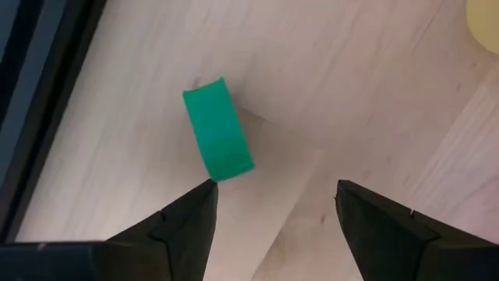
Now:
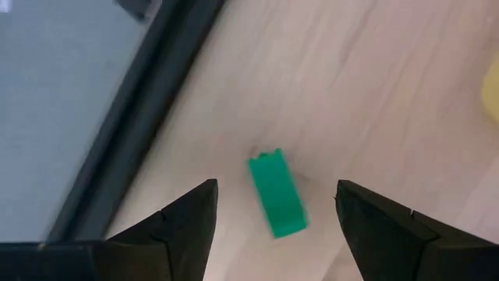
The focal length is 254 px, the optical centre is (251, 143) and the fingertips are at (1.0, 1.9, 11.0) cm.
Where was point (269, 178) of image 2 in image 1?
[209, 115]
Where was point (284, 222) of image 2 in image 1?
[225, 164]
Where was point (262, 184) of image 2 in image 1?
[199, 122]
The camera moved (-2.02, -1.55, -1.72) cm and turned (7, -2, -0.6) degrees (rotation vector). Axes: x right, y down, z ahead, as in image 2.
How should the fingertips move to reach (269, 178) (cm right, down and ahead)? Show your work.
Same point in image 1: (209, 115)
Lens distortion: small
Corrected for the turn = (209, 115) rotated by (-7, 2, 0.6) degrees = (218, 146)
Disparity in x = 218 - 269 = -51 px
Pixels from centre = 218 - 251 = -33 px
Depth = (focal length * move right - pixels from centre * move ahead) / disparity = (254 * (-2.02) - (-33) * (-1.72)) / (-51) = (-513.08 - 56.76) / (-51) = -569.84 / (-51) = 11.2 cm
Right of the camera = (x - centre x) * depth / focal length = (269 - 251) * 11.2 / 254 = 0.8 cm
Down from the camera = (y - centre y) * depth / focal length = (178 - 143) * 11.2 / 254 = 1.5 cm
Offset = (right, down, depth) - fingertips = (0.8, 1.5, 11.2) - (1.0, 1.9, 11.0) = (-0.2, -0.4, 0.2) cm
Would the fingertips close on that exact spot? yes
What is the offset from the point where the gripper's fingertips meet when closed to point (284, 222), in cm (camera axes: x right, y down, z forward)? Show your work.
Same point in image 1: (225, 164)
Lens distortion: small
Corrected for the turn = (225, 164) rotated by (-7, 2, 0.6) degrees = (233, 195)
Disparity in x = 233 - 284 = -51 px
Pixels from centre = 233 - 251 = -18 px
Depth = (focal length * move right - pixels from centre * move ahead) / disparity = (254 * (-2.02) - (-18) * (-1.72)) / (-51) = (-513.08 - 30.96) / (-51) = -544.04 / (-51) = 10.7 cm
Right of the camera = (x - centre x) * depth / focal length = (284 - 251) * 10.7 / 254 = 1.4 cm
Down from the camera = (y - centre y) * depth / focal length = (222 - 143) * 10.7 / 254 = 3.3 cm
Offset = (right, down, depth) - fingertips = (1.4, 3.3, 10.7) - (1.0, 1.9, 11.0) = (0.4, 1.4, -0.3) cm
Would the fingertips close on that exact spot? maybe
